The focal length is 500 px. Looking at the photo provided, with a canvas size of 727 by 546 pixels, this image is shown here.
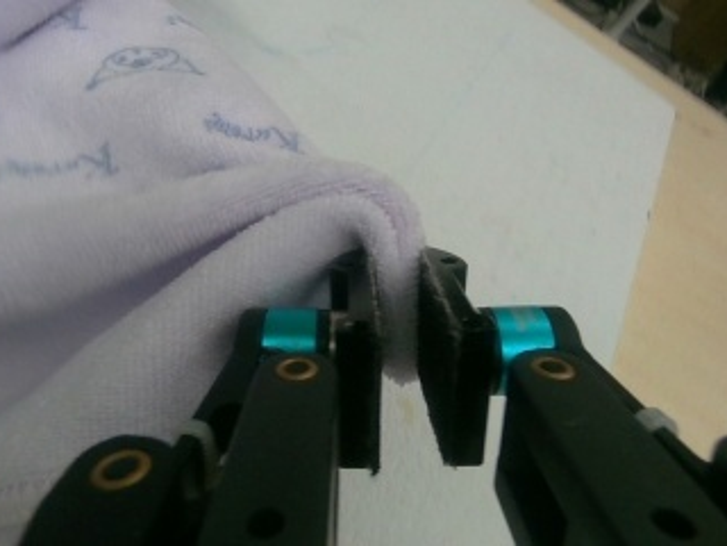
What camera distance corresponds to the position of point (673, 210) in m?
0.30

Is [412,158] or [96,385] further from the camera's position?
[412,158]

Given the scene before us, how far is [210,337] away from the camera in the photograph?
0.10 metres

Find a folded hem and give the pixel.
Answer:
(396, 244)

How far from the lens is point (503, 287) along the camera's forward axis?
0.22 metres

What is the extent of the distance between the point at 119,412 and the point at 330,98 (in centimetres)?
18.8

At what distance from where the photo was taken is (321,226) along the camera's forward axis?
9.6 cm

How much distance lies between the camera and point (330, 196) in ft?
0.32

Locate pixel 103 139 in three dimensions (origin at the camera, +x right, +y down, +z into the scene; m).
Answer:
(-0.084, -0.043, 0.156)

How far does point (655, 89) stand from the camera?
1.200 feet

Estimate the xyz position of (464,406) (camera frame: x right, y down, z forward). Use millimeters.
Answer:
(16, 21, 78)

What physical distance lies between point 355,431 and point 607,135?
0.29 meters

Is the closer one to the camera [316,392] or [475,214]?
[316,392]

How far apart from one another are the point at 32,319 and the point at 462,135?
0.21 m

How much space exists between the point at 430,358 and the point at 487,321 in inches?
0.61

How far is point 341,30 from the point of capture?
0.874 ft

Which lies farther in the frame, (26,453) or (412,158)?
(412,158)

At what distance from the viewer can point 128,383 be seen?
0.292ft
